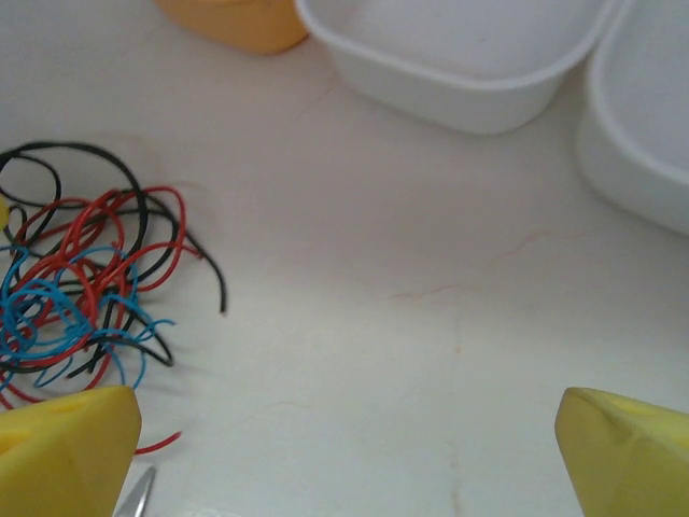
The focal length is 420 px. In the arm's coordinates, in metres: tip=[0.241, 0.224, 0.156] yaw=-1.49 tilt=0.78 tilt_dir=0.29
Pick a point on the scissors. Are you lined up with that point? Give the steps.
Scissors: pixel (135, 498)
Spot straight below the gripper: (400, 395)
Offset right in the picture ≈ -0.152 m
Offset up in the picture ≈ -0.058 m
Picture right, in the arm's axes = (cos(yaw), sin(yaw)) = (cos(-1.49), sin(-1.49)) = (0.081, -0.997)
Picture up, in the arm's axes = (-sin(yaw), cos(yaw)) = (0.997, 0.081)
Move = offset right * picture right + offset up * picture up = -0.152 * (0.081, -0.997) + (-0.058) * (0.997, 0.081) = (-0.070, 0.147) m
New position = tip + move = (0.241, 0.224) + (-0.070, 0.147) = (0.171, 0.371) m
Distance to move = sqrt((-0.070)^2 + 0.147^2) = 0.163 m
Lined up (within 0.02 m)? 0.163 >= 0.02, so no
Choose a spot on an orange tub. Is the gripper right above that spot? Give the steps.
Orange tub: pixel (254, 26)
Spot straight below the gripper: (400, 395)
Offset right in the picture ≈ -0.081 m
Offset up in the picture ≈ 0.224 m
Picture right, in the arm's axes = (cos(yaw), sin(yaw)) = (cos(-1.49), sin(-1.49)) = (0.081, -0.997)
Picture up, in the arm's axes = (-sin(yaw), cos(yaw)) = (0.997, 0.081)
Move = offset right * picture right + offset up * picture up = -0.081 * (0.081, -0.997) + 0.224 * (0.997, 0.081) = (0.217, 0.099) m
New position = tip + move = (0.241, 0.224) + (0.217, 0.099) = (0.458, 0.323) m
Distance to move = sqrt(0.217^2 + 0.099^2) = 0.239 m
Lined up (within 0.02 m)? 0.239 >= 0.02, so no
